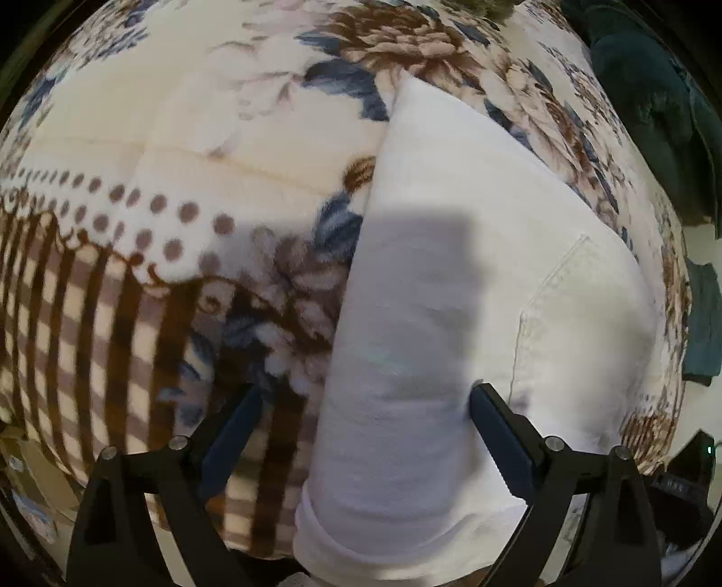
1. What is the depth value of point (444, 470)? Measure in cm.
10.6
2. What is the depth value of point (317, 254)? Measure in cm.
12.6
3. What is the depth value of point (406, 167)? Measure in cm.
12.5
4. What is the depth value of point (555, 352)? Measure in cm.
14.6
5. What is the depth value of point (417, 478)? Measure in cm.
10.1
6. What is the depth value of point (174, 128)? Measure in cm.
10.5
